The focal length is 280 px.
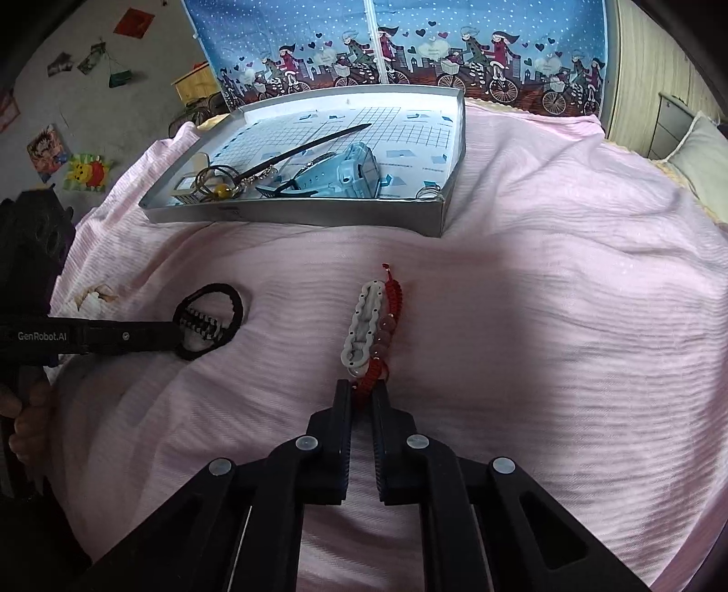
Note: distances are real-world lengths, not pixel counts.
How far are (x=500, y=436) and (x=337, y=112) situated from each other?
1.286 ft

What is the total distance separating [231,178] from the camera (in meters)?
0.250

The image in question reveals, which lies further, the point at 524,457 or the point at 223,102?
the point at 223,102

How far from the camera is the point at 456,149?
20.7 centimetres

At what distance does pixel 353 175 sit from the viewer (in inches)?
6.36

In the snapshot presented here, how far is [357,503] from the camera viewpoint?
93 millimetres

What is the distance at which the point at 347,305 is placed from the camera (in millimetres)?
151

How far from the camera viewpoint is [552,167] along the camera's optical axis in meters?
0.164

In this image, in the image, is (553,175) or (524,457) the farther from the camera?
(553,175)

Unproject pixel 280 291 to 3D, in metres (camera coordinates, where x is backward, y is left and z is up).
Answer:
(-0.165, 0.048, 0.016)

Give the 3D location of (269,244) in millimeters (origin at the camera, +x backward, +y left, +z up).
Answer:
(-183, 63, 51)

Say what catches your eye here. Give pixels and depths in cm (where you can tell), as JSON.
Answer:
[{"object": "watch", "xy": [349, 176], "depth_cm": 16.2}, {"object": "white clip", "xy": [364, 324], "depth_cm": 13.6}, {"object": "red braided bracelet", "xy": [392, 301]}, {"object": "hair stick", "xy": [314, 144], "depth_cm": 24.4}, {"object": "grey tray", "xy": [292, 215], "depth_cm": 18.8}, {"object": "pink bedspread", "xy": [523, 319], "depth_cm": 12.4}]

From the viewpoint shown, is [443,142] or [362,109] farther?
[362,109]

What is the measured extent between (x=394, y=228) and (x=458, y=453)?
0.129 m

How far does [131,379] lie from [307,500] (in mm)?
142

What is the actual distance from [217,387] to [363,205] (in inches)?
5.23

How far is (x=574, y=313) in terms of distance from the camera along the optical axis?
11.9 cm

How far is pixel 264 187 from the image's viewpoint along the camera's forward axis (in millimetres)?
206
